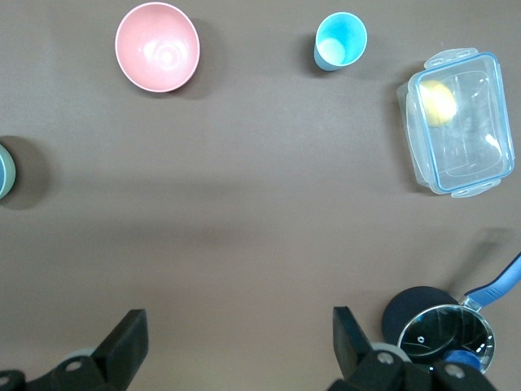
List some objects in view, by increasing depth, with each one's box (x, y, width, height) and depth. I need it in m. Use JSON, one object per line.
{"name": "yellow ball", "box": [420, 80, 38, 47], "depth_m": 0.521}
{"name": "clear plastic food container", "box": [398, 48, 116, 150], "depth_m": 0.524}
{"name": "blue cup", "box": [314, 12, 53, 59], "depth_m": 0.526}
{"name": "pink bowl", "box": [115, 2, 85, 90], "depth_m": 0.534}
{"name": "blue cup", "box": [0, 145, 15, 54], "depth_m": 0.542}
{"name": "blue-handled saucepan", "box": [382, 253, 139, 120], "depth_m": 0.545}

